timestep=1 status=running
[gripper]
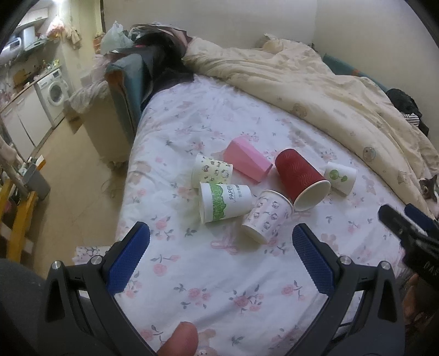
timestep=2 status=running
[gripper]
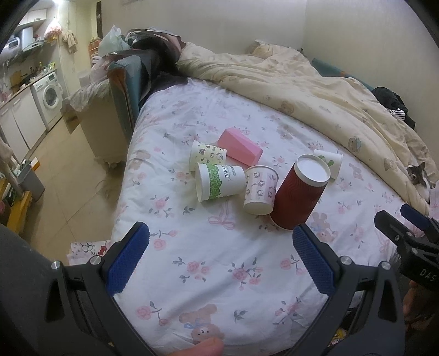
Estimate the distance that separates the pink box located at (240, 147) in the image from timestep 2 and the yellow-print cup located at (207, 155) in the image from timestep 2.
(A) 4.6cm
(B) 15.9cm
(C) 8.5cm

C

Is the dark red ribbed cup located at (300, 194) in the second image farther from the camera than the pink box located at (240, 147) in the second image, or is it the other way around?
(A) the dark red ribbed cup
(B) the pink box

B

